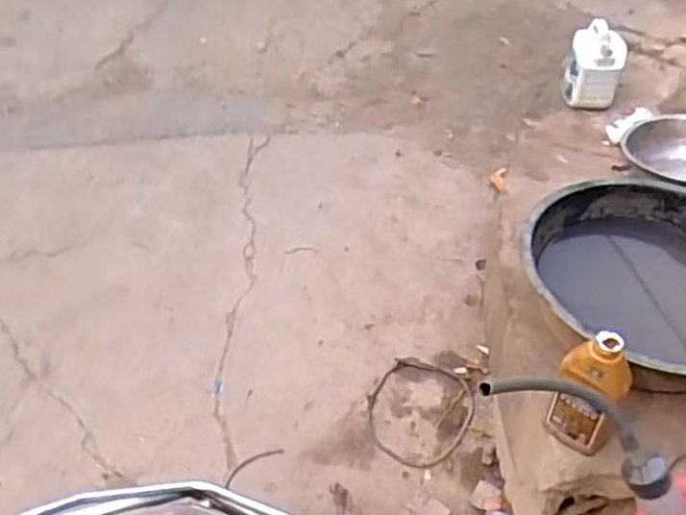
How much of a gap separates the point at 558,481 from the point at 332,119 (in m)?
1.547

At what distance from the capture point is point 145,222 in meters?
1.927

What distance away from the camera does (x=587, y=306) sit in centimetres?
110.2

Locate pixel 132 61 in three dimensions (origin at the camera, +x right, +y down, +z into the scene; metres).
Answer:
(-0.745, -0.694, 2.384)

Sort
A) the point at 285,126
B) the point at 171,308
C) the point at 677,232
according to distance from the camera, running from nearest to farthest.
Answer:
the point at 677,232
the point at 171,308
the point at 285,126

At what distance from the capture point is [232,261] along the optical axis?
1.880m

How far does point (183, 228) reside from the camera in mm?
1949

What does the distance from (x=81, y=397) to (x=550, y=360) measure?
1.077 metres

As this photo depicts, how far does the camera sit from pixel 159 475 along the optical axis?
1.477m

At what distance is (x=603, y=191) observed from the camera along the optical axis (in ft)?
4.111

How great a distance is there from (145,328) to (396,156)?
3.154 feet

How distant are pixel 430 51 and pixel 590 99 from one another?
95.8 centimetres

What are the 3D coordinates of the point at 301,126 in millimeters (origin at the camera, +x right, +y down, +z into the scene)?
(-140, -438, 2253)

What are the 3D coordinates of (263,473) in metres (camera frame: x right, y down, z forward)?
(-0.174, 0.474, 1.481)

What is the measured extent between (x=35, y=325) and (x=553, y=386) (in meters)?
1.596

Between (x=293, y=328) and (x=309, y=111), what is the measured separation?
0.880 m

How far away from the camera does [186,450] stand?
4.950 feet

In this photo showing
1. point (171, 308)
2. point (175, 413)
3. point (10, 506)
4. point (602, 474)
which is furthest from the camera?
point (171, 308)

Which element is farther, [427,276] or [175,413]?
[427,276]

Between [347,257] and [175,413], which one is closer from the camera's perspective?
[175,413]

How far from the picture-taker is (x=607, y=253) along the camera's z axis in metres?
1.286

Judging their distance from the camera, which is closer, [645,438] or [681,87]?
[645,438]

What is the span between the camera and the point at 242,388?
1611 millimetres
